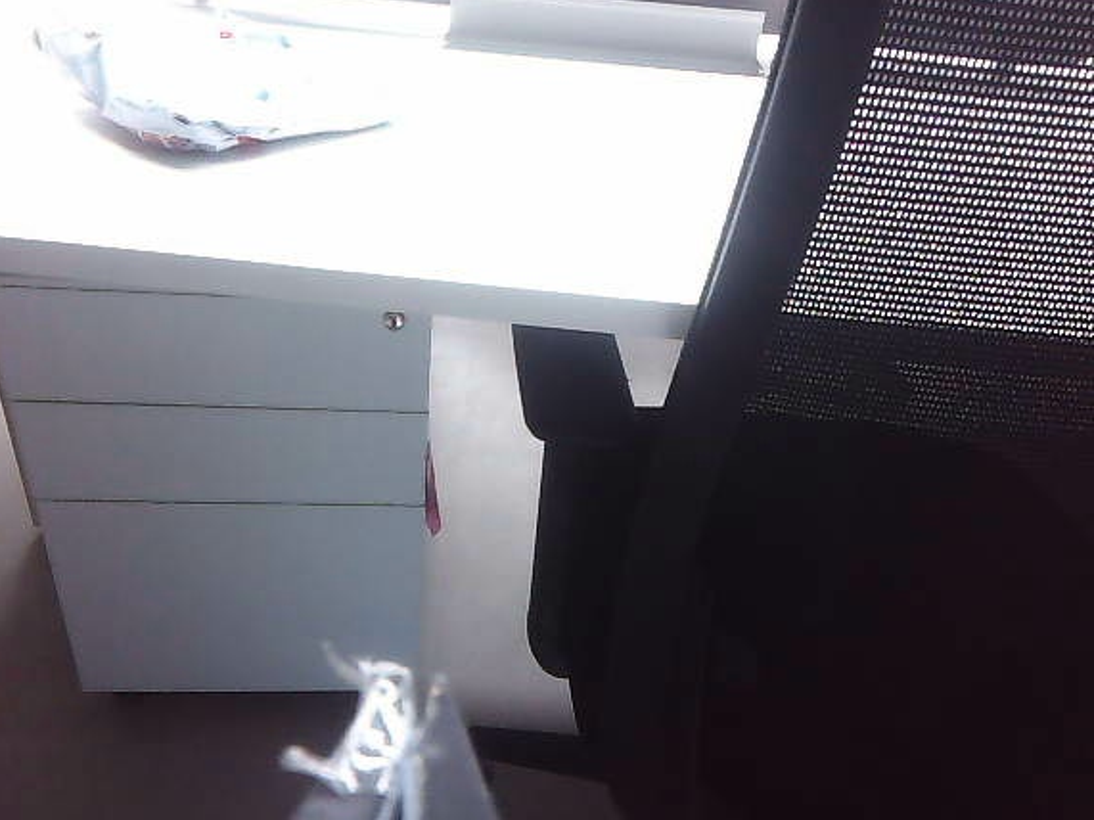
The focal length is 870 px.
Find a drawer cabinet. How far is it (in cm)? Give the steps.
Position in the image: (211, 476)
Edges: (26, 482), (423, 491)
Span in pixels = √((423 − 26)² + (491 − 482)²) = 397 px
True span ≈ 39.9 cm
Depth = focal length × true span ÷ span in pixels = 870 × 39.9 ÷ 397 = 87.4 cm
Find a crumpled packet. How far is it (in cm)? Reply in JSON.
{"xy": [204, 83], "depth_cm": 66.4}
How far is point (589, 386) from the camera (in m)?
0.625
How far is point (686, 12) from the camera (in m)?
0.996
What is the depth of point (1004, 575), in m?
0.529
